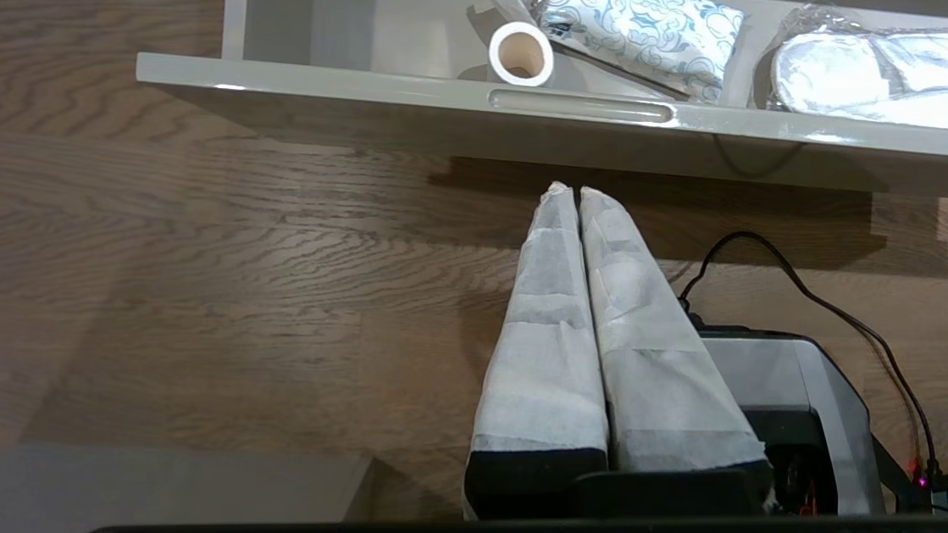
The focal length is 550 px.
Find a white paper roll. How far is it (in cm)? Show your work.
Position in the image: (520, 48)
Endpoints: (488, 53), (552, 53)
Size in pixels = 552 - 488 = 64 px
Actual size ≈ 5.6 cm
Distance from the camera = focal length * actual size / size in pixels = 550 * 5.6 / 64 = 48.1 cm
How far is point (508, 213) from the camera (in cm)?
96.5
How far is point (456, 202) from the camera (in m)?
0.957
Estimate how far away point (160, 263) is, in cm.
91.2
